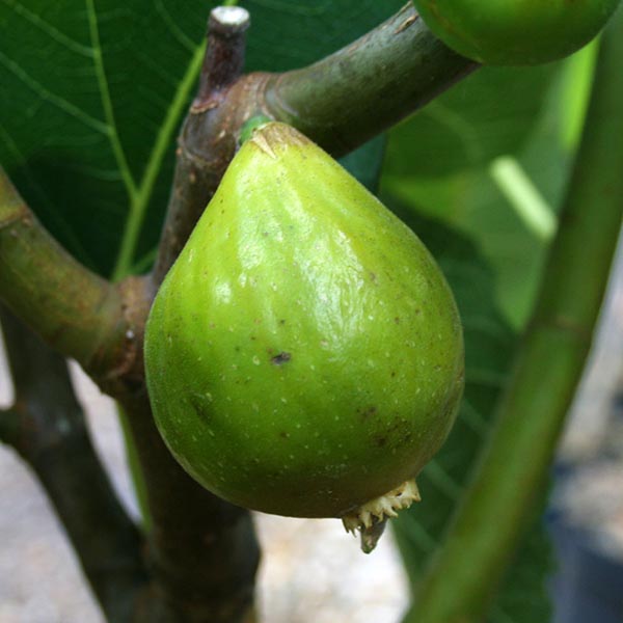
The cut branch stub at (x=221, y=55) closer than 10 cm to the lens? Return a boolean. False
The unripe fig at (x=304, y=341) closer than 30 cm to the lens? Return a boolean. True
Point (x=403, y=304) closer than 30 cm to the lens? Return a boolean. True
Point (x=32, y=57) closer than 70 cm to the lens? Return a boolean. True
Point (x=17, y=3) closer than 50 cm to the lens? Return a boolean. True
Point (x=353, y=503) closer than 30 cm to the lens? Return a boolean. True
